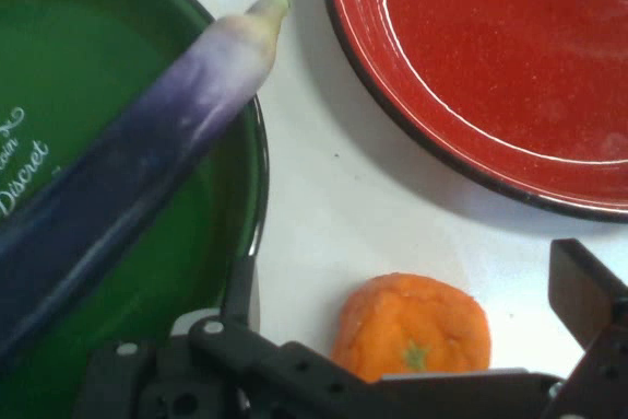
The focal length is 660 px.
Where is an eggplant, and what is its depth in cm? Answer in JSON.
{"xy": [116, 211], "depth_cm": 23.5}
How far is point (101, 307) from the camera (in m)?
0.272
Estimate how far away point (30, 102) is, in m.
0.297
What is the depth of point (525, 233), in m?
0.282
